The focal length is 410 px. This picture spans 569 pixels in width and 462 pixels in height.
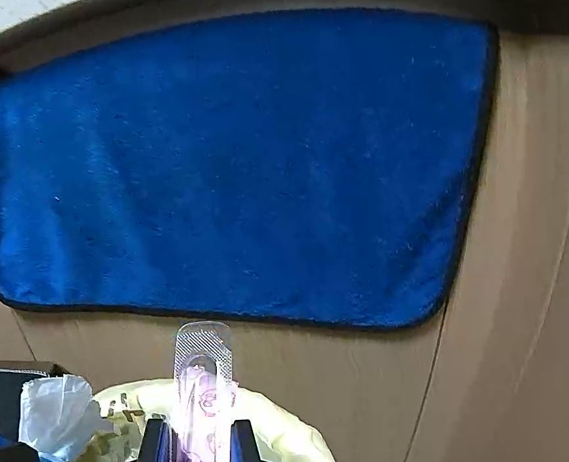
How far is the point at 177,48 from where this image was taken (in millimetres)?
221

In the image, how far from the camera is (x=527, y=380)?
0.779 feet

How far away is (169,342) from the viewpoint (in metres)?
0.306

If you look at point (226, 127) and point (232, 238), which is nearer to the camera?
point (226, 127)

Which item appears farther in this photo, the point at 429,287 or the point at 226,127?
the point at 429,287

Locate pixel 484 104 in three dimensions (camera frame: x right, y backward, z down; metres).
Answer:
(0.130, -0.230, -0.087)

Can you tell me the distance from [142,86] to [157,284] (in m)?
0.139

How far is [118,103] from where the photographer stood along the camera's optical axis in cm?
23.0

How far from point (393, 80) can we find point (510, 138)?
89mm

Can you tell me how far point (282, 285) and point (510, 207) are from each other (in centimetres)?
17.6

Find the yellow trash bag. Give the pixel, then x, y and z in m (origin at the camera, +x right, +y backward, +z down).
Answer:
[305, 445], at (0.018, -0.228, 0.132)

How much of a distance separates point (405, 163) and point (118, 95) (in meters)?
0.179

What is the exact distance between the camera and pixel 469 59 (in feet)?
0.725

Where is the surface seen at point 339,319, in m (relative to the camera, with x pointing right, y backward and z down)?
(0.041, -0.290, 0.063)

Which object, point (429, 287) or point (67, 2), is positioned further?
point (429, 287)

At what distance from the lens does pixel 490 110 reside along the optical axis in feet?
0.768

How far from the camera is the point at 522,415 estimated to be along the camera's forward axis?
23.4 cm

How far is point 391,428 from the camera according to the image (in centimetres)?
34.2
